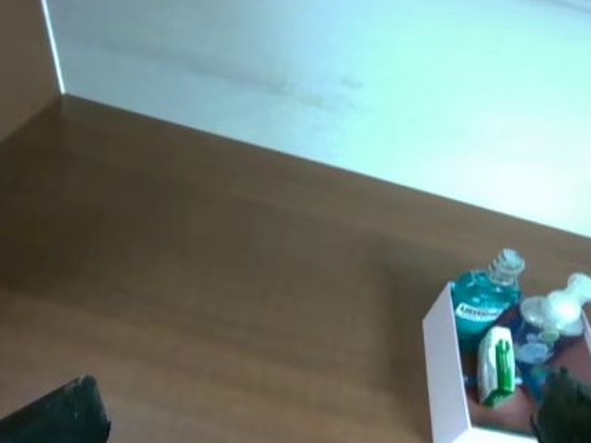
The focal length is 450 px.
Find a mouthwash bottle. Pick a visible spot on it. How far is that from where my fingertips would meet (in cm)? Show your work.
Where the fingertips would meet: at (321, 398), depth ≈ 9.5 cm
Mouthwash bottle: at (485, 291), depth ≈ 53.3 cm
Ahead = object depth - fingertip depth = 53.3 - 9.5 = 43.8 cm
Right of the fingertips ≈ 19.1 cm
Down from the fingertips ≈ 2.8 cm
Distance = √(ahead² + right² + down²) = √(43.8² + 19.1² + 2.8²) = 47.9 cm
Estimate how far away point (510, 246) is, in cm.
80.1
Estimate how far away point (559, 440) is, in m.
0.087
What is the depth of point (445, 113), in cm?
74.7
